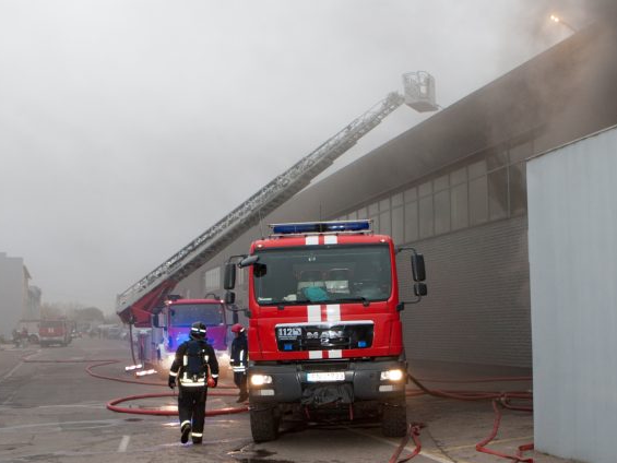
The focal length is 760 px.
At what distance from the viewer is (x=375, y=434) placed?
33.9 feet

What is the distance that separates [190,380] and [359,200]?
21.3 metres

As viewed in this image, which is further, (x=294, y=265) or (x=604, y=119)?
(x=604, y=119)

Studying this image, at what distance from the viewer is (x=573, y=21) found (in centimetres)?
1353

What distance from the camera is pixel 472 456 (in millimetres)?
8228

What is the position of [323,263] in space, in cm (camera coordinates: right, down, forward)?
(19, 40, 942)

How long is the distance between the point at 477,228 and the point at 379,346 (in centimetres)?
1224

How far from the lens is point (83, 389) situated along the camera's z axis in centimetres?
1850

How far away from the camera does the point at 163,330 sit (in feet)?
68.7

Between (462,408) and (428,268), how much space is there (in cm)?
1161

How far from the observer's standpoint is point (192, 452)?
8.99 m

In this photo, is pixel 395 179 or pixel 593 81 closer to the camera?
pixel 593 81

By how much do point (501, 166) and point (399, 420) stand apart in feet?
37.8

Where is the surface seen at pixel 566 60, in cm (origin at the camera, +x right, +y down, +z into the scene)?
(512, -339, 1498)

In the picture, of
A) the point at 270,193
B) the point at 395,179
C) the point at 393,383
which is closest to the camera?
the point at 393,383

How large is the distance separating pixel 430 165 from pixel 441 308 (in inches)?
172

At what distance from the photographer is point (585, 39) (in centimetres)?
1390

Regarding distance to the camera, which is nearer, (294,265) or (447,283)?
(294,265)

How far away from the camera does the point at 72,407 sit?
1428 centimetres

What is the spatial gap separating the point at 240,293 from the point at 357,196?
1891cm

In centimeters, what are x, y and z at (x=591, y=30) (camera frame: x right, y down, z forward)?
(510, -363, 1357)

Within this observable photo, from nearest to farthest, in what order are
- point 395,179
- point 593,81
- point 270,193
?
point 593,81, point 270,193, point 395,179

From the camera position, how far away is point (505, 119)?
1882cm
